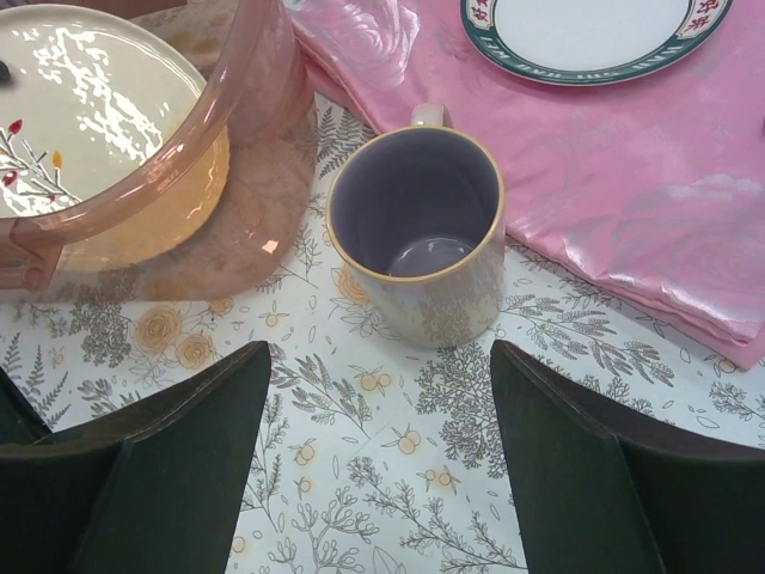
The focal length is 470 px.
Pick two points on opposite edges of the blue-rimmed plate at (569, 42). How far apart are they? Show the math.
True span ≈ 15.9 cm
Opposite edges: (473, 43), (701, 43)
Span in the image = 701 - 473 = 228 px
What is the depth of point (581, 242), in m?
0.30
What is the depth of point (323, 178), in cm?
38.7
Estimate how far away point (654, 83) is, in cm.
34.1
